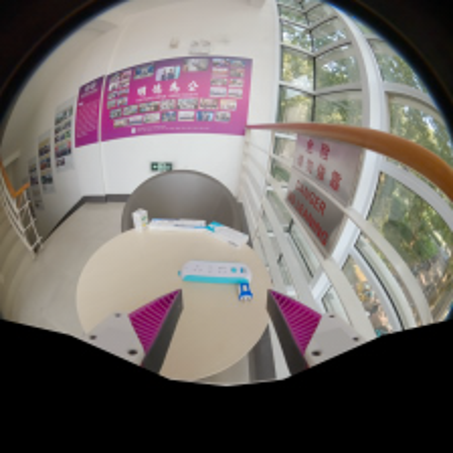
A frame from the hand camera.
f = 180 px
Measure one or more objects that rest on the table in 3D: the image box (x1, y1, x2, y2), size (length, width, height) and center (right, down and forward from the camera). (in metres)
1. white power strip: [180, 261, 251, 283], [0.187, 0.057, 0.032], [-0.029, 0.132, 0.479] m

